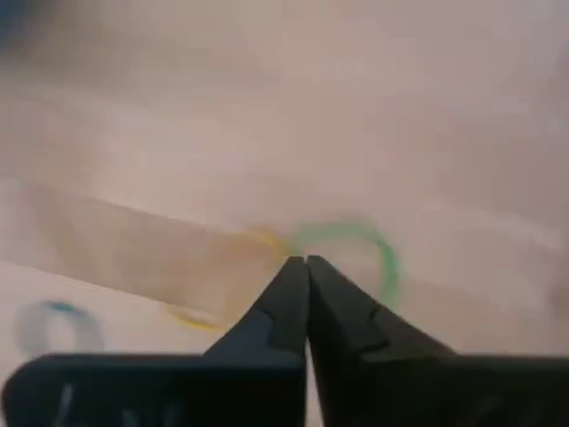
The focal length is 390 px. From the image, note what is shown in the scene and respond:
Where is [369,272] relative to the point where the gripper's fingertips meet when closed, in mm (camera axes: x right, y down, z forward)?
(41, 13, 100)

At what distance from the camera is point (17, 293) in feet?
0.68

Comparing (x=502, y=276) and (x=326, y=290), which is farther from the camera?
(x=502, y=276)

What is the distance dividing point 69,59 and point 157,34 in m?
0.05

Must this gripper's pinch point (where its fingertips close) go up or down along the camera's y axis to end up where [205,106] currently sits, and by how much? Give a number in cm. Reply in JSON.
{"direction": "up", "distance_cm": 7.5}

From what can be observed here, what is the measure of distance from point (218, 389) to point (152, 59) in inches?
7.99

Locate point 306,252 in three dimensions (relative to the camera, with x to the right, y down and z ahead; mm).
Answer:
(11, 21, 208)

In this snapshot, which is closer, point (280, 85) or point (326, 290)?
point (326, 290)

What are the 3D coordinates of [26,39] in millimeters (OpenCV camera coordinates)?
(-139, -94, 197)

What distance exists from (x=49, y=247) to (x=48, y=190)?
32 mm

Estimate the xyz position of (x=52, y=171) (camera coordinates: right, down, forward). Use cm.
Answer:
(-12.7, -2.3, 20.3)

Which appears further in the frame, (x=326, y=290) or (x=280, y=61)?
(x=280, y=61)

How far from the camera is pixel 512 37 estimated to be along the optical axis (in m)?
0.20

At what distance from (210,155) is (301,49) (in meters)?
0.07

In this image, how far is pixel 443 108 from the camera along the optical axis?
20.4 cm

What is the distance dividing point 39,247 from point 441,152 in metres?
0.22

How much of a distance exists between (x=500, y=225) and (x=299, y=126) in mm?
119

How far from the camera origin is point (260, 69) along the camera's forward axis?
20.1cm

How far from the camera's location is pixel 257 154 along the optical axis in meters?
0.20

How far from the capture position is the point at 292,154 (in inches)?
8.06

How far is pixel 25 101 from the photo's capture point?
0.20 meters

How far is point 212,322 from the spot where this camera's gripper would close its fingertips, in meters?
0.12

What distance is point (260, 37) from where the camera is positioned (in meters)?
0.20

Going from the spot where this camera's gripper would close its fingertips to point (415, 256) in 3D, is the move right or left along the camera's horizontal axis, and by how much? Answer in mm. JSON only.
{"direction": "right", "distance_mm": 65}

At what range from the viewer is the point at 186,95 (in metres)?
0.20
